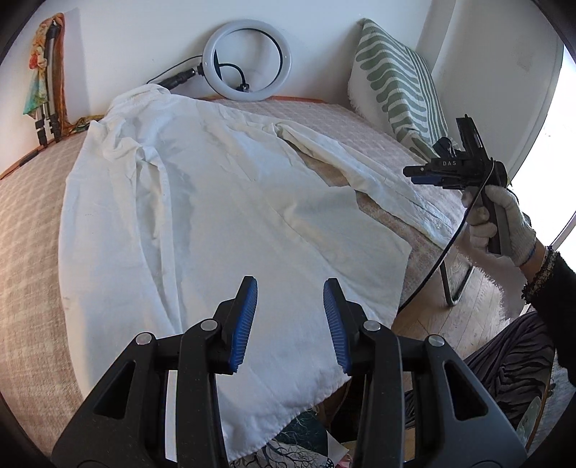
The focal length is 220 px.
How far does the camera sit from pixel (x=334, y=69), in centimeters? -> Around 64.1 centimeters.
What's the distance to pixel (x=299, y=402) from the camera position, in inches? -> Roughly 4.4 inches from the viewpoint.
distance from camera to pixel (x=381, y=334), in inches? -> Around 2.7 inches.
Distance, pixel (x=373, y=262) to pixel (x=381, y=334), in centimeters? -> About 14.9 centimeters apart.
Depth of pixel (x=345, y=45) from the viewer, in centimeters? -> About 57.4 centimeters.
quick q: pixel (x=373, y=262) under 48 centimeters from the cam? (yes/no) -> yes
